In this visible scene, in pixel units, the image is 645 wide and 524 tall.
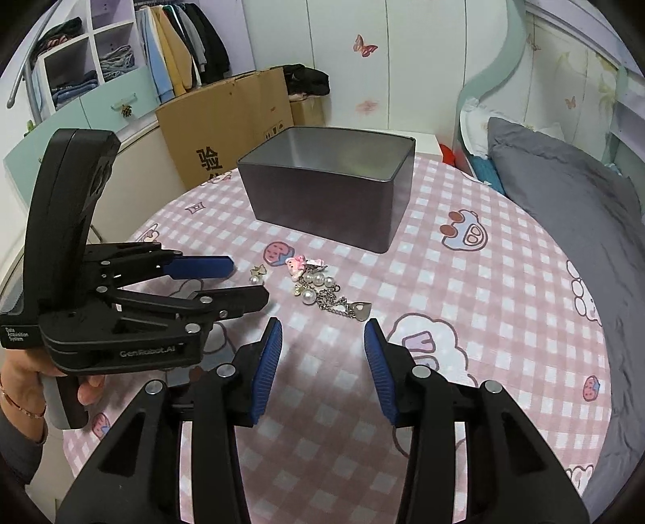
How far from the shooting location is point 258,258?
0.696ft

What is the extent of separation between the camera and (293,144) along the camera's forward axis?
21.3cm

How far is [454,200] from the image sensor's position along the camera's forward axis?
23.7 centimetres

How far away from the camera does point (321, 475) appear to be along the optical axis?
99 mm

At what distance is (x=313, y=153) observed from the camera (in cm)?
19.0

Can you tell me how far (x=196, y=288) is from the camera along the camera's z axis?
19.7 centimetres

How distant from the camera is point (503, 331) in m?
0.137

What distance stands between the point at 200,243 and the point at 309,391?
183 millimetres

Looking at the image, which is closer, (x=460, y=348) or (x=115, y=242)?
(x=460, y=348)

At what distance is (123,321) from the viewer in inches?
3.19

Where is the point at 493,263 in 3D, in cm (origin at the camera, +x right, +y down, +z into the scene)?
(14.7, 0.0, 17.7)

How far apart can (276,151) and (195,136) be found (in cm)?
77.2

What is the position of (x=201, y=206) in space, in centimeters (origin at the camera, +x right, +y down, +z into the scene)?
(-15.2, -7.1, 28.5)

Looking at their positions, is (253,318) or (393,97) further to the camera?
(393,97)

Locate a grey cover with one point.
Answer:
[564, 201]

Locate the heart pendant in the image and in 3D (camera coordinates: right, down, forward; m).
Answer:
[361,312], at (0.027, 0.034, 0.166)

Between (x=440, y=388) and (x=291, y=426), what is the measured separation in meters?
0.094

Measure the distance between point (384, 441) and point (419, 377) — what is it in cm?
7.0

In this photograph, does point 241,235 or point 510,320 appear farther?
point 241,235
